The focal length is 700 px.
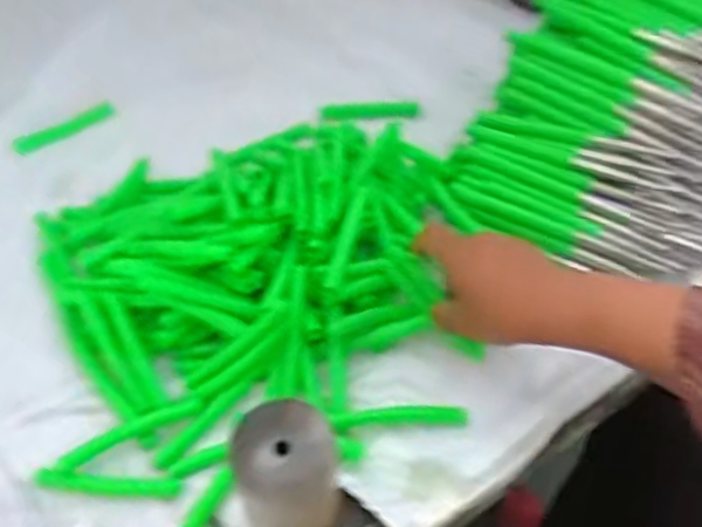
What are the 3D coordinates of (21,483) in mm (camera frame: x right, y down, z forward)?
(-235, 156, 499)

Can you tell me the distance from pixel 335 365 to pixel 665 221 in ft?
0.967

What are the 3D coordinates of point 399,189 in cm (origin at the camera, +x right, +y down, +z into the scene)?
(4.4, -6.7, 62.9)

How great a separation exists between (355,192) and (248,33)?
0.353 meters

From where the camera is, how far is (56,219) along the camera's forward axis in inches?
25.06

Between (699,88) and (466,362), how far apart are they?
0.999 ft

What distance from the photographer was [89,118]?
721mm

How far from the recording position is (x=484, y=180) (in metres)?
0.612

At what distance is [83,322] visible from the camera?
1.774 feet

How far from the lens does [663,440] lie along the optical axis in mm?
717

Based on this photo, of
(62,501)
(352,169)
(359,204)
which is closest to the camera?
(62,501)

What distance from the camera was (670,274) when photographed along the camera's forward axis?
0.563 m

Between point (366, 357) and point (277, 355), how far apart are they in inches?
2.81

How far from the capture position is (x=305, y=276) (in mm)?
536

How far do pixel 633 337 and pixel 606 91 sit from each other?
0.844ft

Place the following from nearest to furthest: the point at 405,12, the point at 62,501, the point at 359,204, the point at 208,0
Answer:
1. the point at 62,501
2. the point at 359,204
3. the point at 405,12
4. the point at 208,0

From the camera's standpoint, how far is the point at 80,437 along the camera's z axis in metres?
0.516

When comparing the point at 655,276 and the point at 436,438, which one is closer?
the point at 436,438

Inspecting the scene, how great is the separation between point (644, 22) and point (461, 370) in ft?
1.113

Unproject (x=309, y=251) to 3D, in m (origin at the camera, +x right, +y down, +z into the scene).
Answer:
(-0.032, -0.010, 0.544)

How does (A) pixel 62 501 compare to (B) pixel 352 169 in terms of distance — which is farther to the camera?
(B) pixel 352 169

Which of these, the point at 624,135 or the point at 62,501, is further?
the point at 624,135

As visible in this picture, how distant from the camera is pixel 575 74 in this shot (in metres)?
0.600
